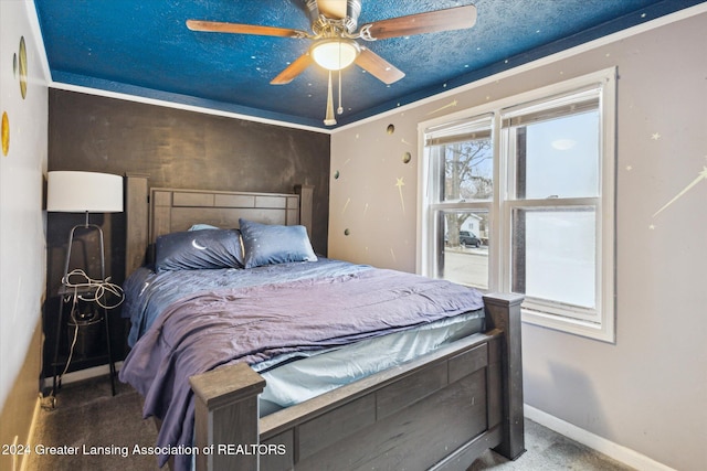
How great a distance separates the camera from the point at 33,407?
6.48ft

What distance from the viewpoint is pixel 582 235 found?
6.89ft

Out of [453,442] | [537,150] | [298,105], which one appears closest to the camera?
[453,442]

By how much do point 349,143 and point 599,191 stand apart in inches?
95.1

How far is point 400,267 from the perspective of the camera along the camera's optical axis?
3.18m

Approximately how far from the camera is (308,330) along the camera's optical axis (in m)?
1.27

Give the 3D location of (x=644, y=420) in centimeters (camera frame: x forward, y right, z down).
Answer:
(177, 147, 94)

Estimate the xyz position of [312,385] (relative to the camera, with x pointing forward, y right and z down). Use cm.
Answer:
(118, -14, 51)

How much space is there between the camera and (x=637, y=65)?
181 centimetres

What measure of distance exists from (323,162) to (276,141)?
1.97 ft

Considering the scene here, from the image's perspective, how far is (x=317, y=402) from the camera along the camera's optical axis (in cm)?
113

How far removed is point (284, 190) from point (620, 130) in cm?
285

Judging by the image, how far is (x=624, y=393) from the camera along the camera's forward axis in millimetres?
1839

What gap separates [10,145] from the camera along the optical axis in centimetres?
132

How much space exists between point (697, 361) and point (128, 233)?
11.9ft

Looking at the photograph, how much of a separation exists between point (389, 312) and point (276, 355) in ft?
1.87

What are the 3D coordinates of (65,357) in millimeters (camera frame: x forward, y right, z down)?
(2586, -2131, 908)

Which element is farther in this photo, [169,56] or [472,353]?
[169,56]

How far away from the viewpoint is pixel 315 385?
1.19m

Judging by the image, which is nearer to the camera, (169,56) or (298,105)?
(169,56)

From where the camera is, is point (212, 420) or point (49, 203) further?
point (49, 203)

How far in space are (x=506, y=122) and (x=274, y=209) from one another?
7.35 ft

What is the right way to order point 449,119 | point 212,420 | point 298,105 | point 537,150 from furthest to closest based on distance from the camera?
1. point 298,105
2. point 449,119
3. point 537,150
4. point 212,420
